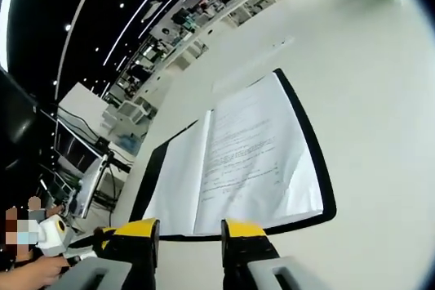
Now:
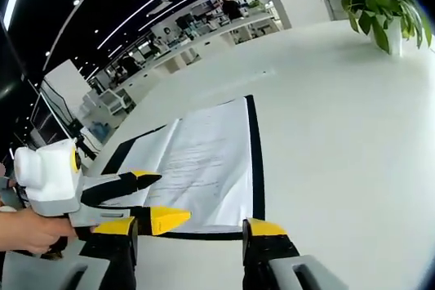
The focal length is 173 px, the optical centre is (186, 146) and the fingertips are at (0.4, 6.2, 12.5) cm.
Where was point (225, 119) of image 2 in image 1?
[261, 99]
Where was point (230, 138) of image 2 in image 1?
[274, 118]
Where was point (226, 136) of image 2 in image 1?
[269, 117]
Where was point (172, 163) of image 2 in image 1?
[218, 159]
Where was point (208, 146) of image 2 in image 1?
[253, 132]
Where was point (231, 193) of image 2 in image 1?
[295, 176]
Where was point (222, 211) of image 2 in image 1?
[291, 198]
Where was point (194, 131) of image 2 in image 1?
[232, 119]
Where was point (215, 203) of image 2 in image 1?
[281, 192]
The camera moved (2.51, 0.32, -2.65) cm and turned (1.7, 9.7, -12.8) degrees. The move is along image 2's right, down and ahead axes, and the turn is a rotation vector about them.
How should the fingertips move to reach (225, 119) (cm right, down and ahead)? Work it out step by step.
Match in image 1: (261, 99)
Lens distortion: too large to triangulate
Estimated depth ≈ 34.8 cm
Right of the camera ≈ 8.1 cm
Down from the camera ≈ -5.5 cm
From the fingertips = (right, down, depth) - fingertips = (8.1, -5.5, 34.8) - (0.4, 6.2, 12.5) = (7.7, -11.7, 22.3) cm
Is that point where the fingertips would close? no
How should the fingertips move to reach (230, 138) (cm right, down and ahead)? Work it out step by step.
Match in image 1: (274, 118)
Lens distortion: too large to triangulate
Estimated depth ≈ 29.6 cm
Right of the camera ≈ 7.7 cm
Down from the camera ≈ -1.4 cm
From the fingertips = (right, down, depth) - fingertips = (7.7, -1.4, 29.6) - (0.4, 6.2, 12.5) = (7.3, -7.6, 17.1) cm
Is that point where the fingertips would close? no
